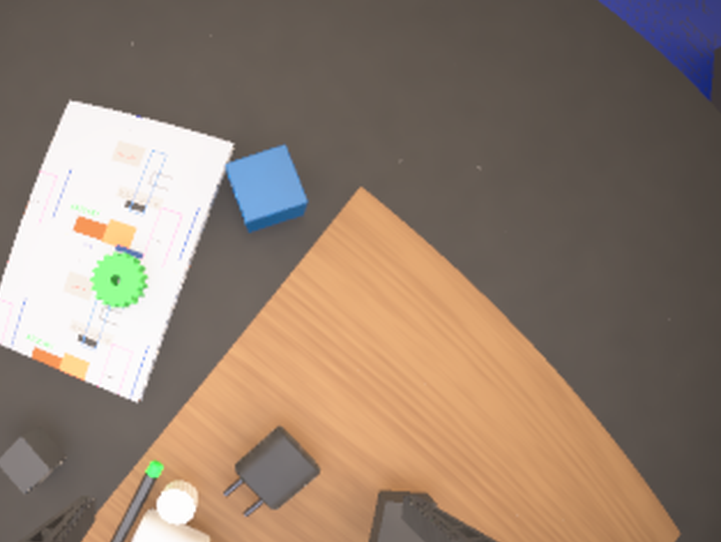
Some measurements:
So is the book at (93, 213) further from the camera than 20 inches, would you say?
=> no
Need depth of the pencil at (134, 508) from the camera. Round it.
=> 10 inches
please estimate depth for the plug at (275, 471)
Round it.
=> 11 inches
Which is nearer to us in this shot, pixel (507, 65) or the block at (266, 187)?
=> the block at (266, 187)
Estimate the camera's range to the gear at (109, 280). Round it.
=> 10 inches
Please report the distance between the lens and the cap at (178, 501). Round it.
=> 10 inches
